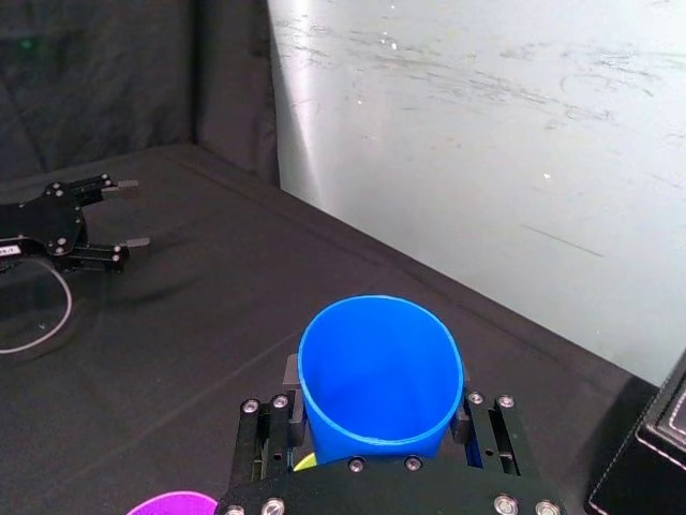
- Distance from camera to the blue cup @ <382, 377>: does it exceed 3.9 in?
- Yes
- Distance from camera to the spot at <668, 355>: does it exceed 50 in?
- No
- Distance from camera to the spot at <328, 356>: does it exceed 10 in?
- No
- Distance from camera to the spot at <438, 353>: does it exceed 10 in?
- No
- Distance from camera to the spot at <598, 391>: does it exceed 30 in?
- No
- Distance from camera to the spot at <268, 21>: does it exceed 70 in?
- No
